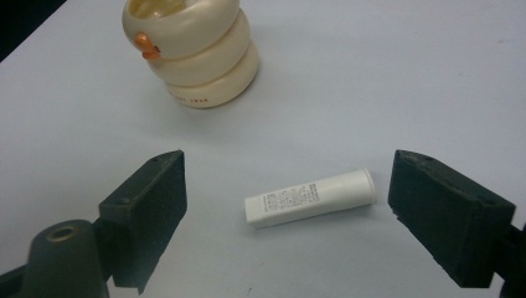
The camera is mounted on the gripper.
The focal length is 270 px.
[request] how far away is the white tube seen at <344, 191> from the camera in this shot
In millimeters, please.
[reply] about 177 mm
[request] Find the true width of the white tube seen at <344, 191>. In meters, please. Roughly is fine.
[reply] about 0.02 m
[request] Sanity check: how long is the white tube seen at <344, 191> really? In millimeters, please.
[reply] about 86 mm
